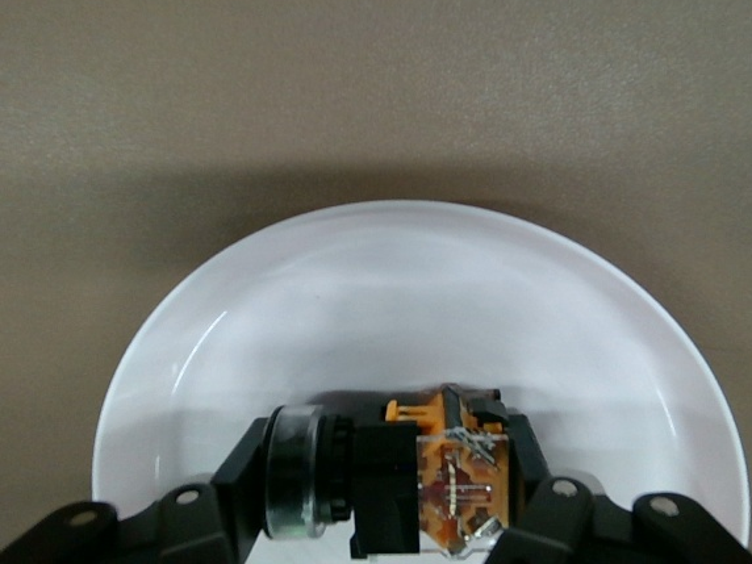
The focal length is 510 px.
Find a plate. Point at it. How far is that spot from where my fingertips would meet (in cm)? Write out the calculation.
Where the fingertips would meet: at (390, 435), depth ≈ 16.4 cm
Plate: at (399, 295), depth ≈ 14.6 cm
Ahead = object depth - fingertip depth = 14.6 - 16.4 = -1.8 cm
Right of the fingertips ≈ 0.4 cm
Down from the fingertips ≈ -4.7 cm
Total distance = √(ahead² + right² + down²) = √((-1.8)² + 0.4² + (-4.7)²) = 5.0 cm
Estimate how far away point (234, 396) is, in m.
0.15
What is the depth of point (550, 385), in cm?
15.0
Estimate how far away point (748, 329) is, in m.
0.15
